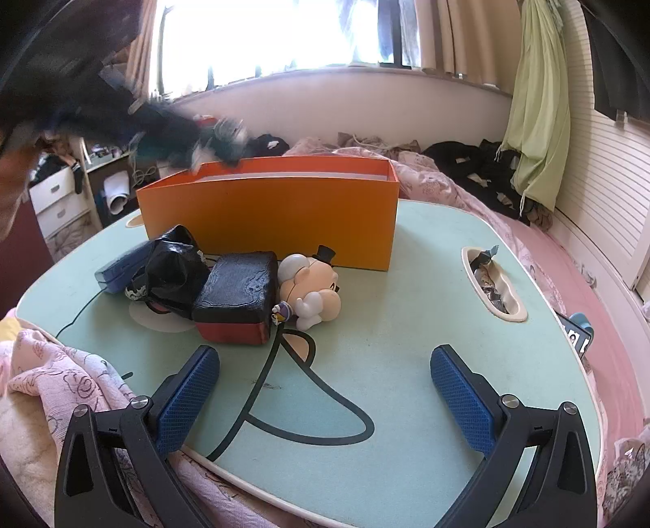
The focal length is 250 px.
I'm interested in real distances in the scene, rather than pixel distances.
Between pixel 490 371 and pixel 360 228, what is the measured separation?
12.1 cm

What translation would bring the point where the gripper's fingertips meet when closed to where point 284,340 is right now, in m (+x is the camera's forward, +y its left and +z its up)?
(0.000, 0.023, 0.002)

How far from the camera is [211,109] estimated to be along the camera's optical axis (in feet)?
4.522

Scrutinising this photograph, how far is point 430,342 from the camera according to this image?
125mm

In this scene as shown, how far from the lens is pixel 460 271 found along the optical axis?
7.14 inches

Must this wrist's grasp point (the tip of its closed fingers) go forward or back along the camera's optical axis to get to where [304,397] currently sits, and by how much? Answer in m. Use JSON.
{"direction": "back", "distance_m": 0.028}

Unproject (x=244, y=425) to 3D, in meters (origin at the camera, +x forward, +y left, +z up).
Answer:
(0.088, 0.034, -0.063)

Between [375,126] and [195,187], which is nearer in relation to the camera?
[195,187]

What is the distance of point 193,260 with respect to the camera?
12.4 cm

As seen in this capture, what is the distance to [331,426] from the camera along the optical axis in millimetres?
89

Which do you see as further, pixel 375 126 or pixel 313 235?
pixel 375 126

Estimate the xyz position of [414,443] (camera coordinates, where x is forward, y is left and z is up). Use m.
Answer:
(0.080, -0.037, -0.068)

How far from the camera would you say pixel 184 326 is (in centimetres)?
13.5

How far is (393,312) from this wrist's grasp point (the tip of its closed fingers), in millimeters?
46

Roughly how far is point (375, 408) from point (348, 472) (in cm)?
3.2

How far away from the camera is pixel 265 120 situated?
1.356 m

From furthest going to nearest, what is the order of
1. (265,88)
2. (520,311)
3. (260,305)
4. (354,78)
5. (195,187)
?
(265,88), (354,78), (195,187), (520,311), (260,305)

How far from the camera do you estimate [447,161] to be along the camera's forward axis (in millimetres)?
1072

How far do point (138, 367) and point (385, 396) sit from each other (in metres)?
0.134

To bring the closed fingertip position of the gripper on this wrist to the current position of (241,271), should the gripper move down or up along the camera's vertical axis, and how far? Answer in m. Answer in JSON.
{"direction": "up", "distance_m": 0.038}

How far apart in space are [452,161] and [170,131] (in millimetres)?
1333

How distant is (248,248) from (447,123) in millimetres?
1413

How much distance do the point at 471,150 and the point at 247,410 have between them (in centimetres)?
143.1

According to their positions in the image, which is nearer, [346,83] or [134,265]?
[134,265]

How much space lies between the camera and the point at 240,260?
145mm

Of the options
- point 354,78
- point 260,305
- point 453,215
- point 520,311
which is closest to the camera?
point 260,305

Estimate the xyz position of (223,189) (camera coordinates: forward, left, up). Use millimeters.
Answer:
(164, 74, 62)
